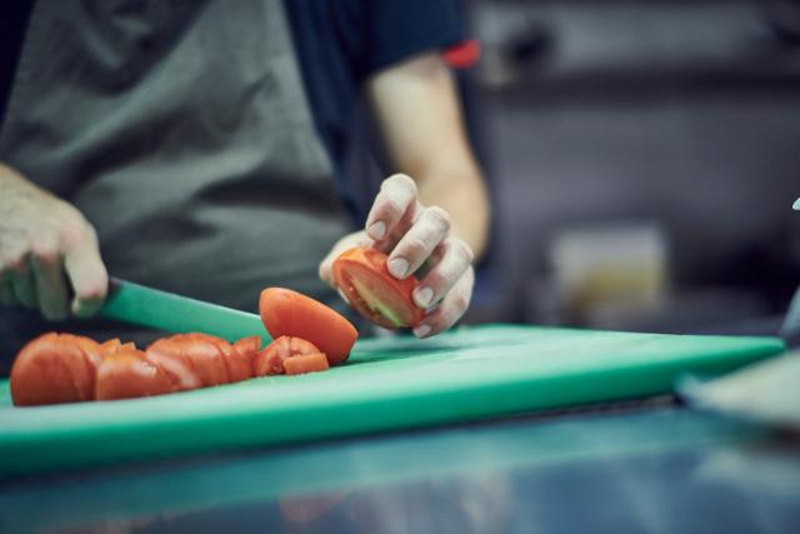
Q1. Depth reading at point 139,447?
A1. 658 millimetres

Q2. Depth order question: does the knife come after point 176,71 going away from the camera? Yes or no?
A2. no

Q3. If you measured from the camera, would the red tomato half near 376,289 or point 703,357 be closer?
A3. point 703,357

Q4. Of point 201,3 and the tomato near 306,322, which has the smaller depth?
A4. the tomato near 306,322

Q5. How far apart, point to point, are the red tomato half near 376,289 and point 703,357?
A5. 241 millimetres

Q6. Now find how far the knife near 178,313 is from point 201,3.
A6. 356 millimetres

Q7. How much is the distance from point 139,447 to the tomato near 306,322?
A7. 212 millimetres

